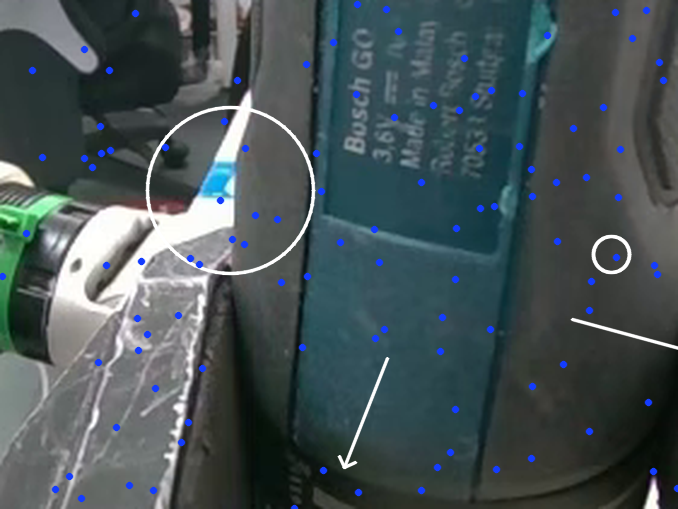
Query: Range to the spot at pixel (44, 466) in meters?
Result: 0.063
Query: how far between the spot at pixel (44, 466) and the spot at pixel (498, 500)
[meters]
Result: 0.033
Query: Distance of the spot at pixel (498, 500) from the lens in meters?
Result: 0.074
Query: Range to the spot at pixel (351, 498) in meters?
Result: 0.077
